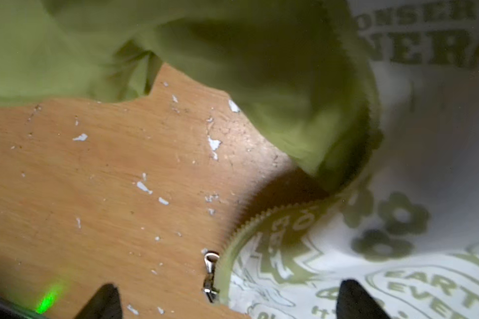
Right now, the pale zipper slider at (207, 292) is 136 millimeters from the gripper tips.
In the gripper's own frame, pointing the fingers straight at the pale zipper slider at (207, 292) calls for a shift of 10 millimeters left and 108 millimeters down.
